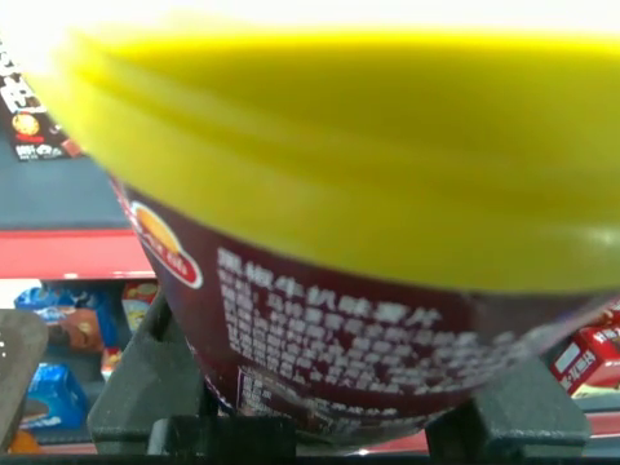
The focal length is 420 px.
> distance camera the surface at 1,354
31.4 cm
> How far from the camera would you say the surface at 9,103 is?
33.9 cm
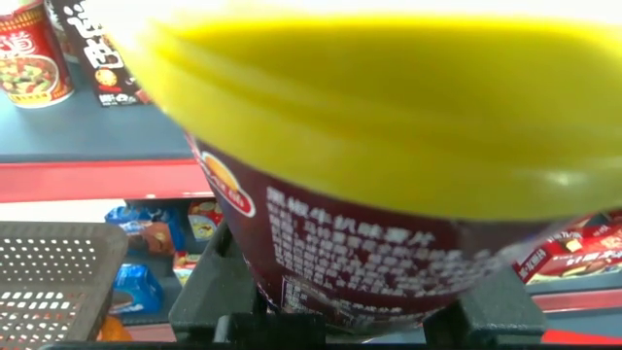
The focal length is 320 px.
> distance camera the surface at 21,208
32.1 cm
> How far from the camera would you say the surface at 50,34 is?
33.8 cm
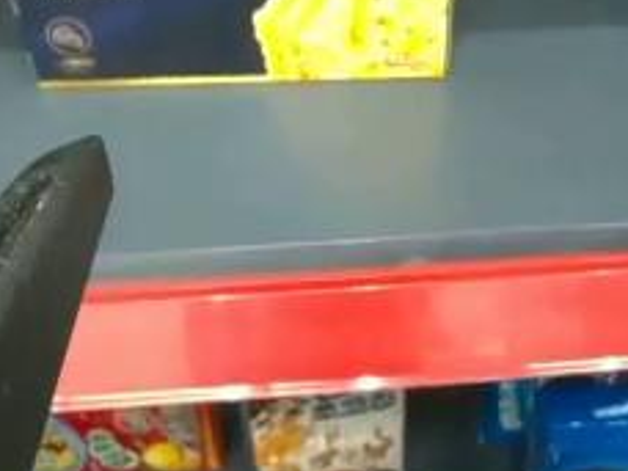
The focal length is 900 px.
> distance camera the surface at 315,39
34.1 cm
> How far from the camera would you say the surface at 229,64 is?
34.9 cm
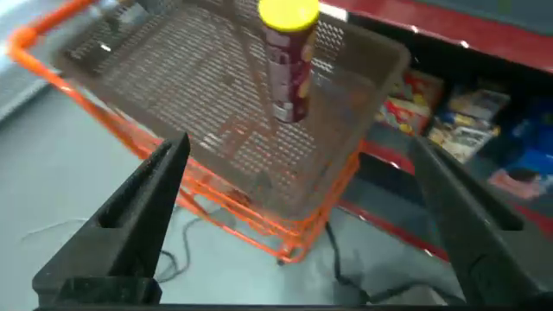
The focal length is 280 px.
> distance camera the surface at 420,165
11.5 cm
